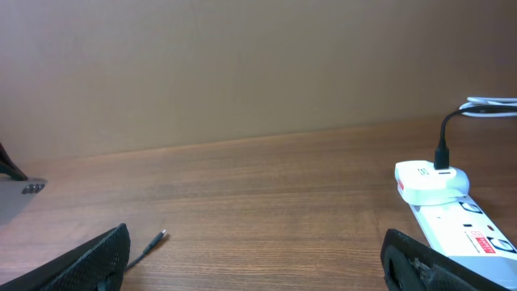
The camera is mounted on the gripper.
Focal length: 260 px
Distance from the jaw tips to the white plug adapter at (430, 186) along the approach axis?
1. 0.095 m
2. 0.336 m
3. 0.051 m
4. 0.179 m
4. 0.179 m
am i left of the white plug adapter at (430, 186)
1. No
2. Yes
2. Yes
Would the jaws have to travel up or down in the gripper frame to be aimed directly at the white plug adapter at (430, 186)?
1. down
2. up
1. down
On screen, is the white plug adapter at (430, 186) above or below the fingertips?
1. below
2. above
2. above
